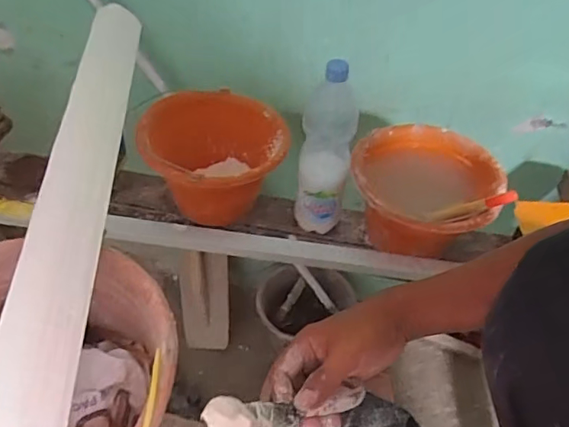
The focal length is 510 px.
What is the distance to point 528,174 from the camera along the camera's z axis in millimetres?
1219

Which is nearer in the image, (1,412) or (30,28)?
(1,412)

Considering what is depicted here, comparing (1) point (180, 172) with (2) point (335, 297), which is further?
(2) point (335, 297)

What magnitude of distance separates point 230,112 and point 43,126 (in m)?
0.73

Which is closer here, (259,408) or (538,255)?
(538,255)

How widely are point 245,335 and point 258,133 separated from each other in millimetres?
746

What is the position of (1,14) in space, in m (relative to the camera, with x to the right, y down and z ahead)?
(-0.645, -0.455, 1.161)

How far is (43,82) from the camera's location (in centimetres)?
132.0

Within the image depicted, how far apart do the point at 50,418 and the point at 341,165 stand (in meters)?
0.58

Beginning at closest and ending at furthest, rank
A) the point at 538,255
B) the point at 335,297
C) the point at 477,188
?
the point at 538,255 < the point at 477,188 < the point at 335,297

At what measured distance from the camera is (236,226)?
0.95 m

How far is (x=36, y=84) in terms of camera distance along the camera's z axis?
1324mm

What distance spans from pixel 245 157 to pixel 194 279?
60.6 cm

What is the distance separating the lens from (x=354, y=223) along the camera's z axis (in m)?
0.98

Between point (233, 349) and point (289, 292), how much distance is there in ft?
0.84

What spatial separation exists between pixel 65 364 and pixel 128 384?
0.252 feet

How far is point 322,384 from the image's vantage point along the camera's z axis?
1.440 ft

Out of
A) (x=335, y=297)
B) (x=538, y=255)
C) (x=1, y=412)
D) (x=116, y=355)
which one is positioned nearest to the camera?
(x=538, y=255)

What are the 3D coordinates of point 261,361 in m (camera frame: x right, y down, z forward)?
(-0.068, 0.448, 1.535)

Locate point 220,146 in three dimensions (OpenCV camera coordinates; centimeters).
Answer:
(-13.6, -14.2, 107.0)

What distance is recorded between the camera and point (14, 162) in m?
1.03

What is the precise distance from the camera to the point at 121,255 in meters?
0.51

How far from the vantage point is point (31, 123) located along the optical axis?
4.728 feet
